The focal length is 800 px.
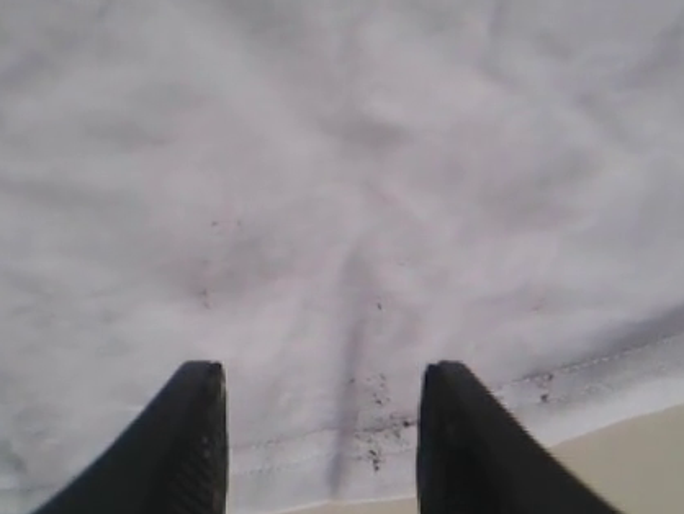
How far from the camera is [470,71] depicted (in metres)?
0.209

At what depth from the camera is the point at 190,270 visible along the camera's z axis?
0.214 m

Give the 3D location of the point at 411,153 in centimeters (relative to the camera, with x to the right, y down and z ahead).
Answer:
(1.8, -2.7, 21.2)

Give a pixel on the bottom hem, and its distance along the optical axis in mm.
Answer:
(586,383), 228 mm

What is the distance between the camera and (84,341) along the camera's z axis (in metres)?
0.216

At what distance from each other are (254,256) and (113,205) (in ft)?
0.128

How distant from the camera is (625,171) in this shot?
218 millimetres

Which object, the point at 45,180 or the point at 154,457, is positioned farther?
the point at 45,180

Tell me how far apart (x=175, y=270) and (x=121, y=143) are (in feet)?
0.119

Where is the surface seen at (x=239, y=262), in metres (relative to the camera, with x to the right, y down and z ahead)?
(-0.027, 0.001, 0.214)

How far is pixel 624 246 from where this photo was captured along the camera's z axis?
0.728 feet

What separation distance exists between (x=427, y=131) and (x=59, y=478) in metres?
0.136

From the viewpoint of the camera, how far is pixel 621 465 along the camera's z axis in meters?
0.235

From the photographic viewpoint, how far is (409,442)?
22.4 centimetres

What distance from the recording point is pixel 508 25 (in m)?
0.207

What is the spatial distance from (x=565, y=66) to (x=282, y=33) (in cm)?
7.4

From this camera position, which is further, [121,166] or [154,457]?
[121,166]
